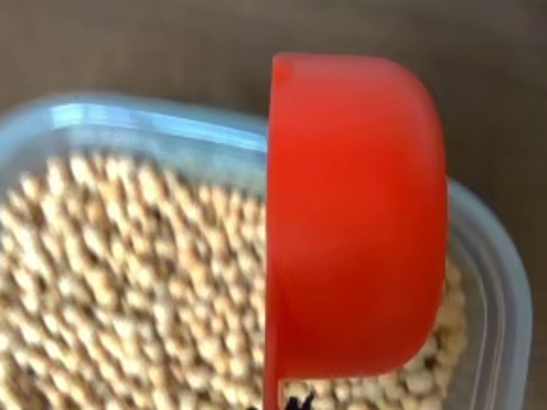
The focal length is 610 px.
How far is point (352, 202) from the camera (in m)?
0.094
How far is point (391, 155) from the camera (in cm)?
9.7
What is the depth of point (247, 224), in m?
0.183
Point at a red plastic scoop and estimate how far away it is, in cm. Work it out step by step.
Position in the image: (354, 194)
Endpoints: (268, 258), (444, 262)
Span in pixels = √((444 - 268)² + (262 - 258)²) = 176 px
True span ≈ 2.9 cm
Distance = focal length × true span / span in pixels = 610 × 2.9 / 176 = 10.1 cm
